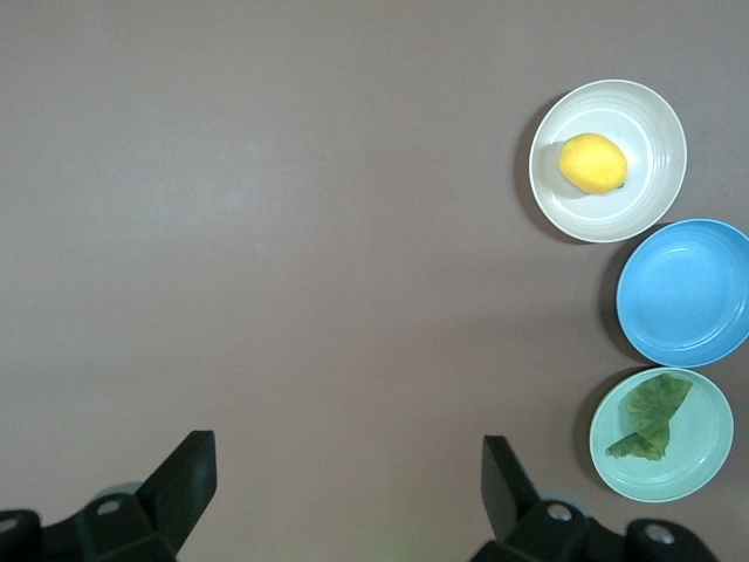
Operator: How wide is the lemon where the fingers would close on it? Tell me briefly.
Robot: Probably around 0.081 m.
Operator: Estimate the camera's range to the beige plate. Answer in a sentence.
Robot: The depth is 0.565 m.
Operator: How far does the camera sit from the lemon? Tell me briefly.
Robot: Close to 0.522 m.
